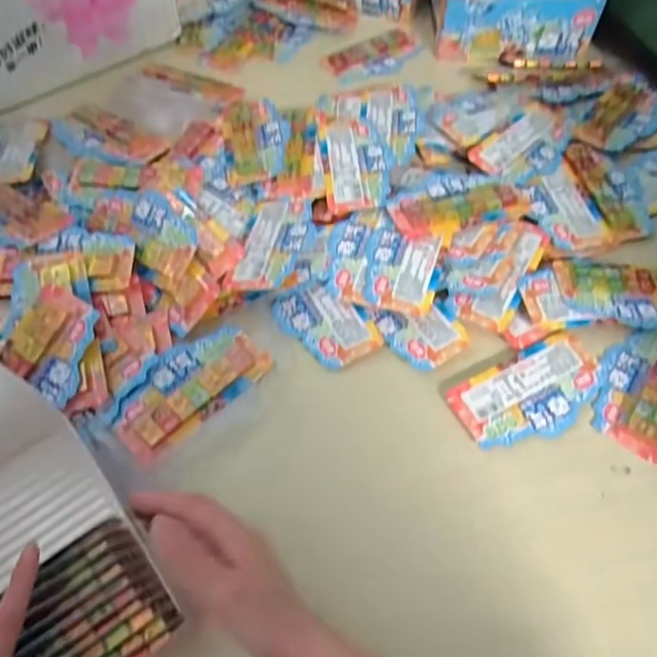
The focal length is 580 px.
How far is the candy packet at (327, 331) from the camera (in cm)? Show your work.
Endpoints: (291, 290), (364, 356)
Real size ≈ 9.7 cm
Size in the image = √((364 - 291)² + (356 - 290)²) = 98 px
Distance = focal length · real size / size in the image = 580 · 9.7 / 98 = 57.4 cm
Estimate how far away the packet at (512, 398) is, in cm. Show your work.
Endpoints: (466, 431), (598, 364)
Real size ≈ 13.6 cm
Size in the image = √((598 - 466)² + (431 - 364)²) = 148 px
Distance = focal length · real size / size in the image = 580 · 13.6 / 148 = 53.3 cm
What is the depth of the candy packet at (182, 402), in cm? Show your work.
Endpoints: (116, 435), (250, 339)
Real size ≈ 15.1 cm
Size in the image = √((250 - 116)² + (435 - 339)²) = 165 px
Distance = focal length · real size / size in the image = 580 · 15.1 / 165 = 53.1 cm
